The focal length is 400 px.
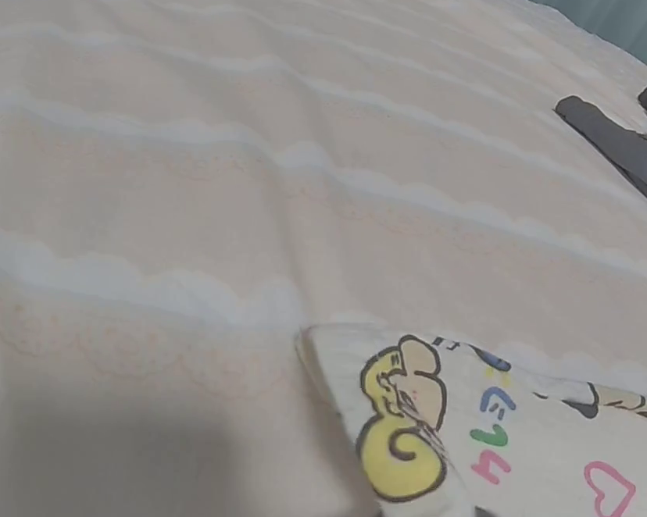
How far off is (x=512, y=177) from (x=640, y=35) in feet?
5.018

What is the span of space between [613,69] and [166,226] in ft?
2.491

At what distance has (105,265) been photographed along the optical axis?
0.119 m

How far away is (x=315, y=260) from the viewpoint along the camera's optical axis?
134mm

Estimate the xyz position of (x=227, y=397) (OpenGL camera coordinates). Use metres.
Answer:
(-0.025, -0.034, -0.100)

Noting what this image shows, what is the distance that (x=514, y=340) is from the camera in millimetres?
128

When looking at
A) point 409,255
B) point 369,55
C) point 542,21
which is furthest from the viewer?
point 542,21

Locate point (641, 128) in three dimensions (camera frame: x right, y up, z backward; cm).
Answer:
(35.5, 16.4, -36.6)

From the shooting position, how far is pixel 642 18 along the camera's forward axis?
40.31 inches

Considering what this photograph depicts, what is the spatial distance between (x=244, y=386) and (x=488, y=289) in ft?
0.309

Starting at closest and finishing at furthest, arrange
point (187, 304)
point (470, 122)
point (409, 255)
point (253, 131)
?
point (187, 304)
point (409, 255)
point (253, 131)
point (470, 122)

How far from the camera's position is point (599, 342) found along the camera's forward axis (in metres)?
0.136

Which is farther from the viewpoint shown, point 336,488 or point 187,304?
point 187,304

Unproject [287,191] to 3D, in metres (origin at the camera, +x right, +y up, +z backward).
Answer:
(-0.014, 0.025, -0.155)

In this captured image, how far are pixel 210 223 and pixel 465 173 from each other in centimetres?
12.5

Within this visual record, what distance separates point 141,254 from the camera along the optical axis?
0.124m

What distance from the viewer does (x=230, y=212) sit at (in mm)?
141

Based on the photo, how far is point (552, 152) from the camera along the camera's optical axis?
24.2cm

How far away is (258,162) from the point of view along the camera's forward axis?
0.162 metres

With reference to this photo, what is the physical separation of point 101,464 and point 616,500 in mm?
139

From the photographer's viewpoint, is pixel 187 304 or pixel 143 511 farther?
pixel 187 304

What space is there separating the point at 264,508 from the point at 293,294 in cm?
6.1

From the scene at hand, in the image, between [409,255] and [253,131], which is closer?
[409,255]
